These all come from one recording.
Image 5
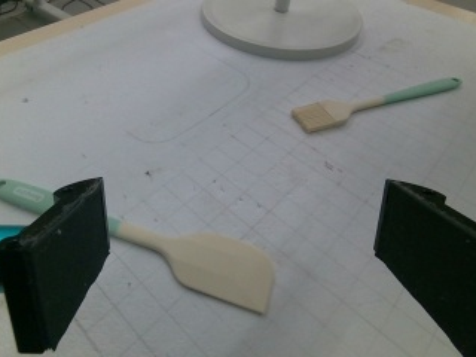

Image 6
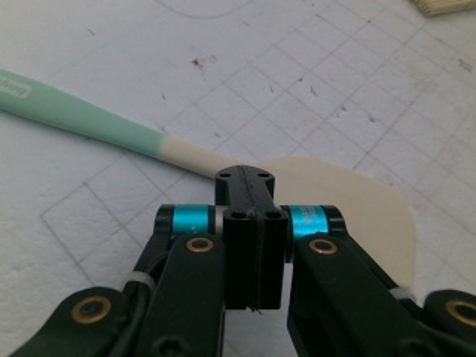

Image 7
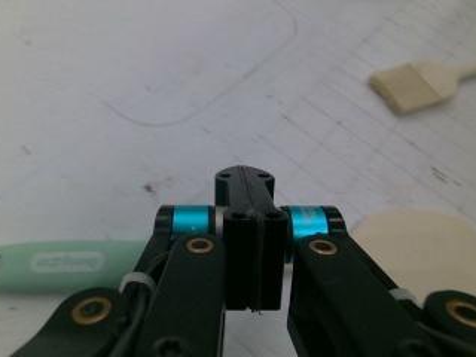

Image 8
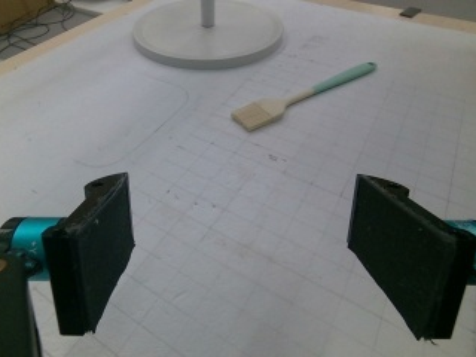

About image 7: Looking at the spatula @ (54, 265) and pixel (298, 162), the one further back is pixel (298, 162).
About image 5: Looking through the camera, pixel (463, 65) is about 39.5 centimetres away.
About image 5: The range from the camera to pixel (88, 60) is 33.9 centimetres.
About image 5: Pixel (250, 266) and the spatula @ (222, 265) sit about 1.8 centimetres from each other.
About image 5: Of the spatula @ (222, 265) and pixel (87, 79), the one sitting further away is pixel (87, 79).
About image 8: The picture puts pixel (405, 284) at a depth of 8.2 centimetres.
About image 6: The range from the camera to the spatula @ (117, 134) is 12.9 centimetres.
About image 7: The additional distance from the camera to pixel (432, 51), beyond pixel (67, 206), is 10.4 centimetres.
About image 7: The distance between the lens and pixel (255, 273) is 7.3 centimetres.
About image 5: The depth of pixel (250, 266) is 20.7 centimetres.
